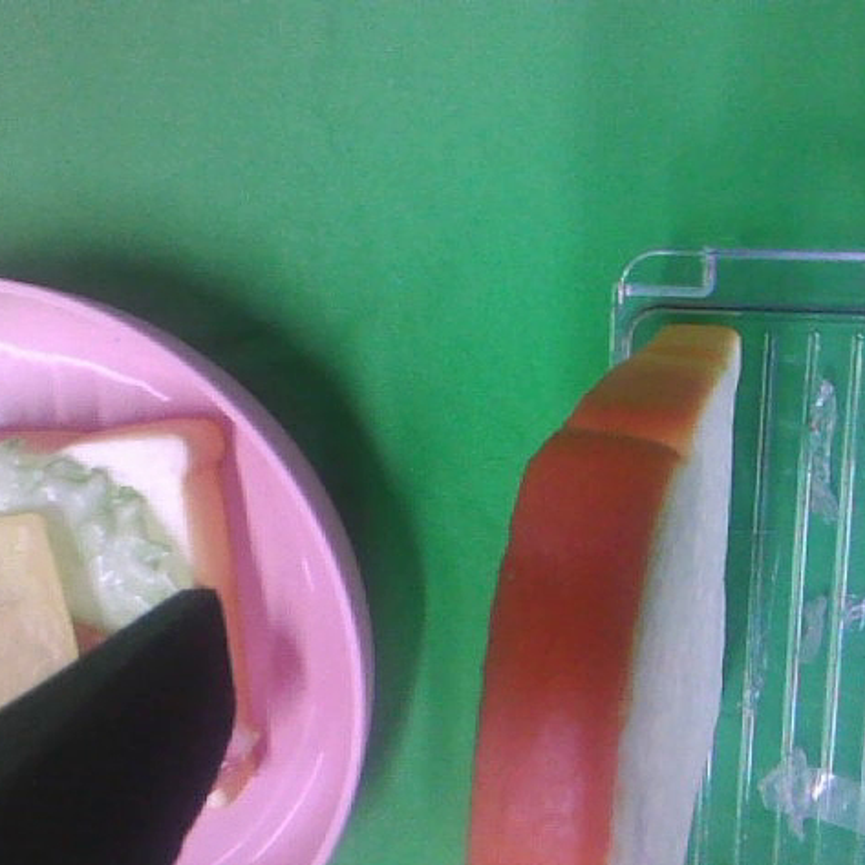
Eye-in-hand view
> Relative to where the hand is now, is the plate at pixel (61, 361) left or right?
left
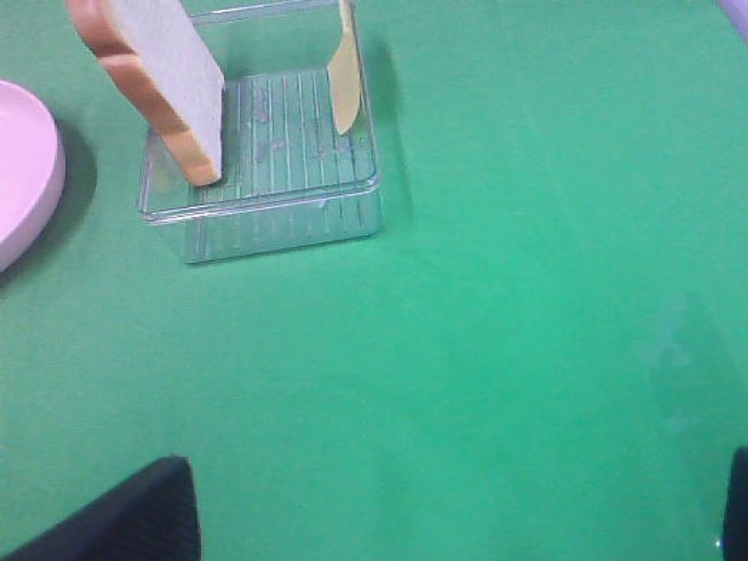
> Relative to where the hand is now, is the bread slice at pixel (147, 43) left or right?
left
